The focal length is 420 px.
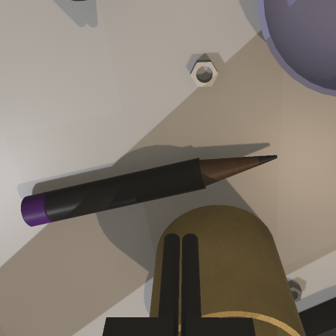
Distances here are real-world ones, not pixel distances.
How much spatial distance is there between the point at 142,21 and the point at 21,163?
108 millimetres

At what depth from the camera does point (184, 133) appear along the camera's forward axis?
0.800 feet

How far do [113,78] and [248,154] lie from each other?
0.289 ft

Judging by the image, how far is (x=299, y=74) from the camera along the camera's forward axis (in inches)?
7.97

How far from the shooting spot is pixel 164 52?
0.23 m

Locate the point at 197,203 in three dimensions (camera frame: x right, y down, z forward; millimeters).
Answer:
(18, 22, 262)

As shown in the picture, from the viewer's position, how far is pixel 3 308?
30.1 cm

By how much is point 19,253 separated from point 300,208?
7.16 inches

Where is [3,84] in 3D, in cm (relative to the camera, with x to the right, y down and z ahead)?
(-8.8, -4.5, 23.6)

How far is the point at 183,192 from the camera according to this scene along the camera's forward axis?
24.1 centimetres

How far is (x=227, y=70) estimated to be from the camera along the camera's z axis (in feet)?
0.75

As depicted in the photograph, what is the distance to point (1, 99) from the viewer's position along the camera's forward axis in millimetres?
240

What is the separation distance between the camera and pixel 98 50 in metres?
0.23
